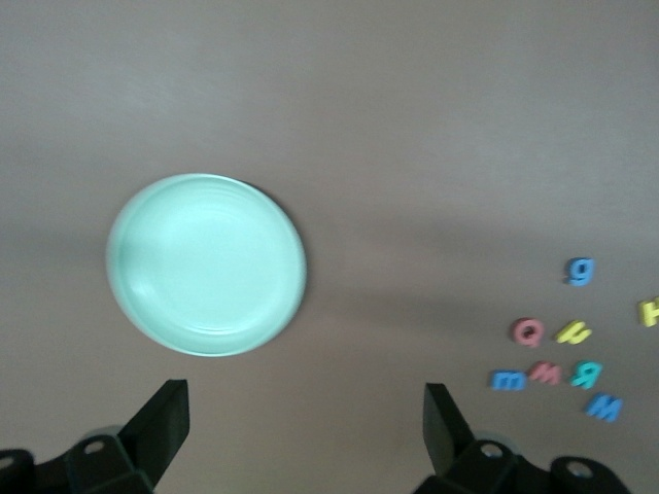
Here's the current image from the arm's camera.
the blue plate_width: 0.205 m
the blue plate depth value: 0.440 m
